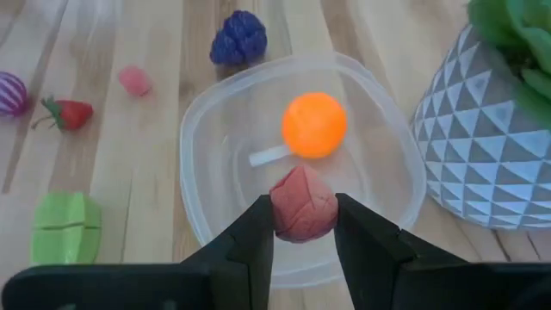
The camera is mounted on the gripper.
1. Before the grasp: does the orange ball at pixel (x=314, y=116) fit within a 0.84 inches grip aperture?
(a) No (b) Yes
a
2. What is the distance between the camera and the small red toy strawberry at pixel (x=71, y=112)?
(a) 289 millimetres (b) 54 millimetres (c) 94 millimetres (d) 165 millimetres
a
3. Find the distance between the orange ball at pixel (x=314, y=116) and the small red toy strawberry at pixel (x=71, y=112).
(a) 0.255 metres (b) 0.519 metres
a
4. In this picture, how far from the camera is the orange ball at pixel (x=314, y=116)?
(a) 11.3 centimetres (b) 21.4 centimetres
b
